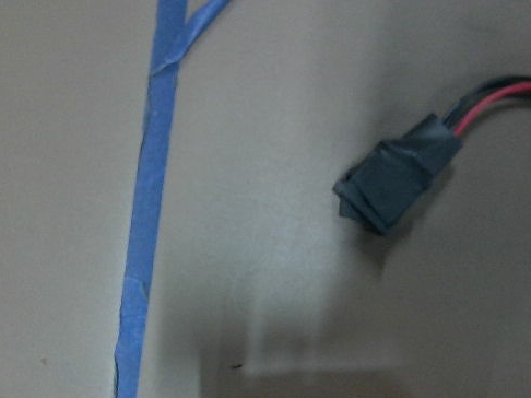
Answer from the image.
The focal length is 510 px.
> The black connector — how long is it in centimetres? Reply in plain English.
Somewhere around 3.8 cm.
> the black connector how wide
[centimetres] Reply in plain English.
It's about 1.9 cm across.
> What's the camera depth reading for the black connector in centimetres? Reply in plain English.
Estimated at 14.7 cm.
